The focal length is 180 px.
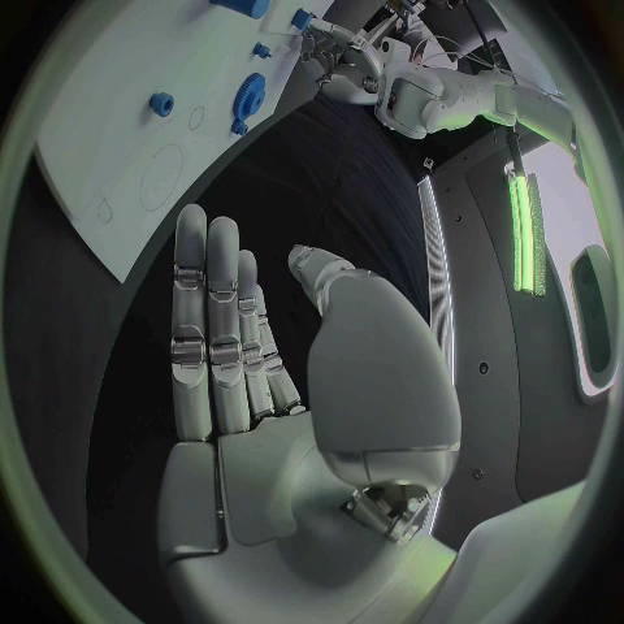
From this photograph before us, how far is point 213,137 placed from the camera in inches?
6.91

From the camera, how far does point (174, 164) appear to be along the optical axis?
138 mm

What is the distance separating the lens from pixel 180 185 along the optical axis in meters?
0.167

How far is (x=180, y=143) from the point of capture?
0.416 ft

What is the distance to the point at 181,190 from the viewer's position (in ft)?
0.575

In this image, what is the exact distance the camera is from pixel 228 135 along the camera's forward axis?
8.03 inches

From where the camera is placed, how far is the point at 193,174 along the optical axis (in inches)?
7.16

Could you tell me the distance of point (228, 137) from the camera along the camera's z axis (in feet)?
0.679
